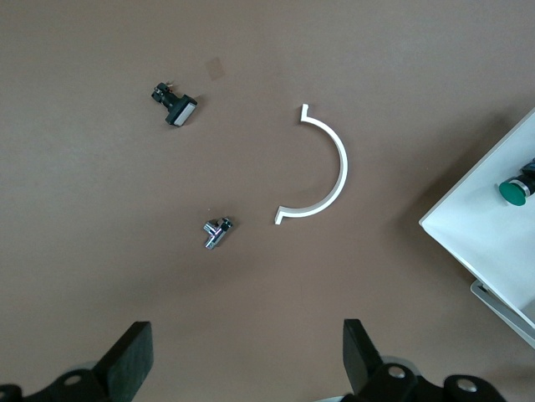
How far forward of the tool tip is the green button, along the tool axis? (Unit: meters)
0.277

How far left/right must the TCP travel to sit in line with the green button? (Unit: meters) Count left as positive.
-0.335

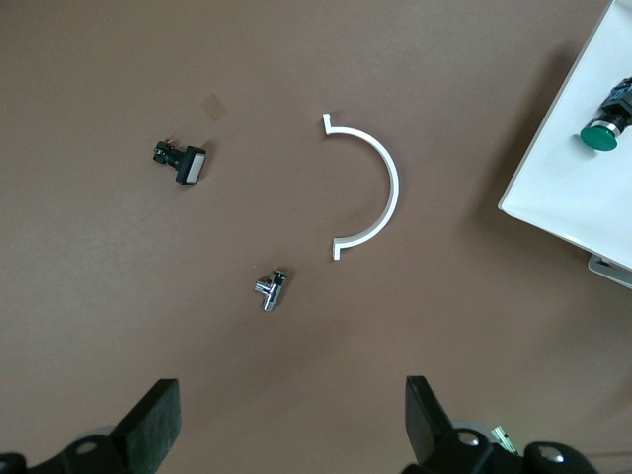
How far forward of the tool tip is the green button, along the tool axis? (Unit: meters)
0.266

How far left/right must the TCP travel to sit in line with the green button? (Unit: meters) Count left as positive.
-0.318

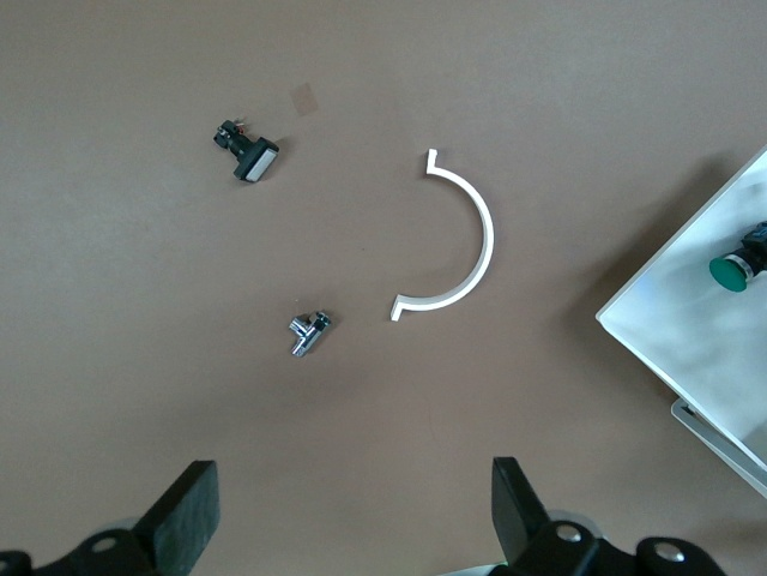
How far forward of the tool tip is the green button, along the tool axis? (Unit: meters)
0.280

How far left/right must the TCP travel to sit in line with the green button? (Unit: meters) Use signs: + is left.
-0.331

